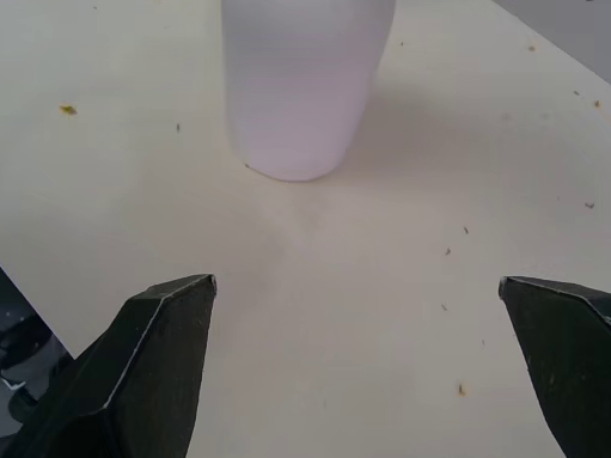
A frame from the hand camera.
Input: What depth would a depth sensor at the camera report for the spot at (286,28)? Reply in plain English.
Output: Depth: 18.6 cm.
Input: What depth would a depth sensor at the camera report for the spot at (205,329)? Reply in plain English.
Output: Depth: 9.9 cm.
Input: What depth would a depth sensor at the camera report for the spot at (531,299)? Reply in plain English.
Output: Depth: 9.0 cm.
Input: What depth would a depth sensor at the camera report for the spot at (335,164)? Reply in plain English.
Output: Depth: 28.3 cm.
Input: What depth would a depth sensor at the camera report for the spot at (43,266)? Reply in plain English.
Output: Depth: 23.7 cm.
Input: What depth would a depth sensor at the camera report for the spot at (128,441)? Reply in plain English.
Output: Depth: 6.1 cm.
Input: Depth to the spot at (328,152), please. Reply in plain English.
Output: Depth: 26.2 cm.
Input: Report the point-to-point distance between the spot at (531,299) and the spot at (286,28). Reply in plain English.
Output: approx 14.3 cm
